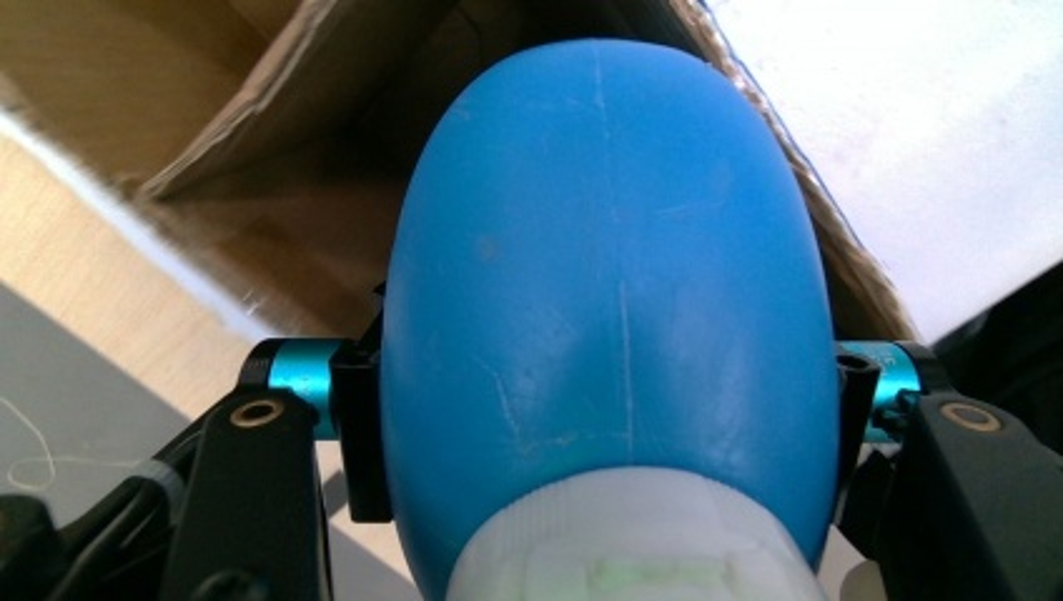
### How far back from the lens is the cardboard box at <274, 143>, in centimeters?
13.8 cm.

